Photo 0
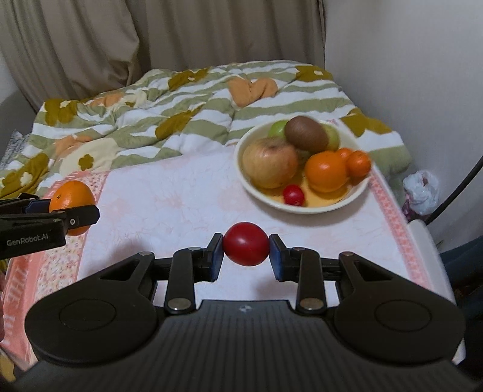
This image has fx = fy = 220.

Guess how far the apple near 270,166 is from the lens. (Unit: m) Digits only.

0.267

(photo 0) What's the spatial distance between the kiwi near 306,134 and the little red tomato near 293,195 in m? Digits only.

0.081

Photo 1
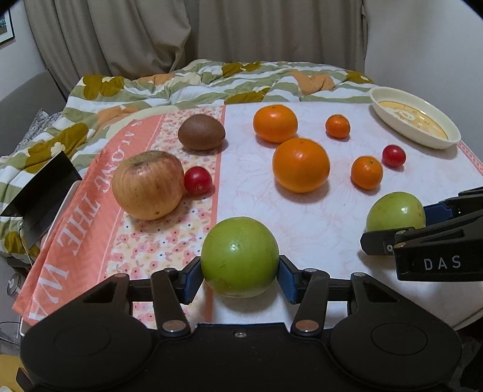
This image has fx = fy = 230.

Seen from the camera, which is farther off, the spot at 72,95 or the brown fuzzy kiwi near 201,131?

spot at 72,95

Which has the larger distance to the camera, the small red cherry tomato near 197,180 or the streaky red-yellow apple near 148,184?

small red cherry tomato

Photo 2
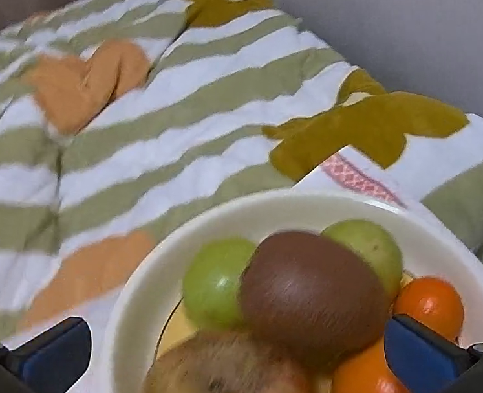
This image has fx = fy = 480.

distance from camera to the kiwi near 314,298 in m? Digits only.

0.182

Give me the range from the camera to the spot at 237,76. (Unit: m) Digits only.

0.732

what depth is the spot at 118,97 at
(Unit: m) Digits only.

0.752

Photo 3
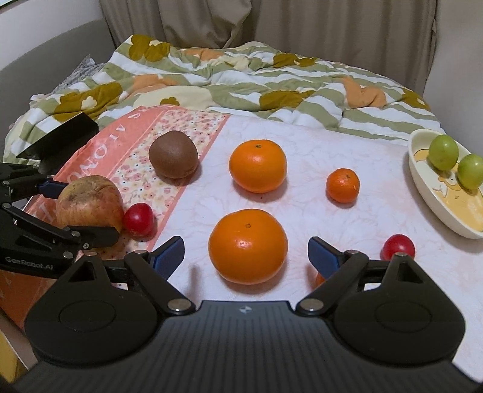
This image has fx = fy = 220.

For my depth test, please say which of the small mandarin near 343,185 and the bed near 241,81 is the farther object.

bed

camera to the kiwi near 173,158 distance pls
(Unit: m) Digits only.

0.226

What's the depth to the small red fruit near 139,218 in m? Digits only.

0.186

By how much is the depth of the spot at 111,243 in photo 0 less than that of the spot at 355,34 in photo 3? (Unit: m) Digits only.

0.686

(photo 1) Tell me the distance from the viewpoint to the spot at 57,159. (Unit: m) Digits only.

0.500

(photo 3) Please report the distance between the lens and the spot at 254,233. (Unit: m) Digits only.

0.148

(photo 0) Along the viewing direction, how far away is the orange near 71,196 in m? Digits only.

0.159

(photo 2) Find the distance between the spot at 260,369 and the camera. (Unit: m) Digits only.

0.174

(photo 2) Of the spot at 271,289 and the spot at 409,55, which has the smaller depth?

spot at 271,289

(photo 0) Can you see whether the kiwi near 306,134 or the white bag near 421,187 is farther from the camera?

white bag

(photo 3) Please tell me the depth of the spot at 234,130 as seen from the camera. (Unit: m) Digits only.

0.302

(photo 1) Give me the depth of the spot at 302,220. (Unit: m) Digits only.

0.202

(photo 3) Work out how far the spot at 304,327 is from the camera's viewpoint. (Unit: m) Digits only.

0.047

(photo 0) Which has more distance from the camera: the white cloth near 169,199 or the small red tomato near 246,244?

white cloth

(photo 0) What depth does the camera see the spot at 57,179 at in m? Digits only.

0.647

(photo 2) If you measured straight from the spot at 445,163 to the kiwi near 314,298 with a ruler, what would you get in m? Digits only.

0.333

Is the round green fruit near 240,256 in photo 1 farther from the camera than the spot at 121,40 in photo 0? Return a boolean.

False

